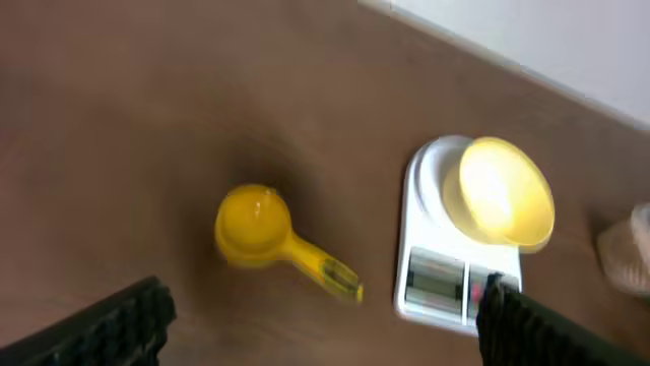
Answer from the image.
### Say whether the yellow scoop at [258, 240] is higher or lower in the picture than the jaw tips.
Higher

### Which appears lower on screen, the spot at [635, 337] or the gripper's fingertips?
The spot at [635, 337]

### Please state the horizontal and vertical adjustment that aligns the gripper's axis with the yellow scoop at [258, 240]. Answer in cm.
Left 6.0cm, then down 9.9cm

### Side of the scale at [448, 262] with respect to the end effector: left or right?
Right

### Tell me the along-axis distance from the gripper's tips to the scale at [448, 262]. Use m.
0.203m

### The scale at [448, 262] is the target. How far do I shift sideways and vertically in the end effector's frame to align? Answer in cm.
Right 12.7cm, then down 15.5cm

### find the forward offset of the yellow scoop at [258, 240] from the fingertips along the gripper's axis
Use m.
0.166m

